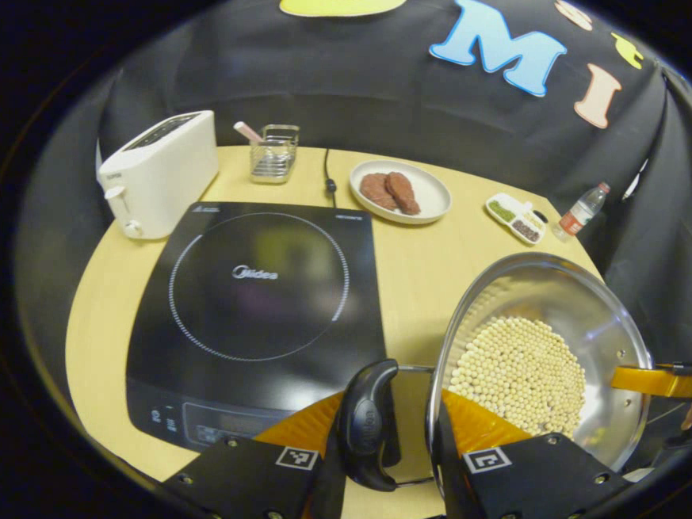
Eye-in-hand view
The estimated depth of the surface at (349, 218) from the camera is 355 millimetres.
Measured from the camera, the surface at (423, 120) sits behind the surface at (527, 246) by 89 millimetres.
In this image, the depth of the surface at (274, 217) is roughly 338 millimetres.
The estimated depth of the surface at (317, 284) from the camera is 274 millimetres.
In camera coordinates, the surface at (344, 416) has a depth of 92 millimetres.
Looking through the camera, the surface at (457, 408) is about 97 millimetres away.
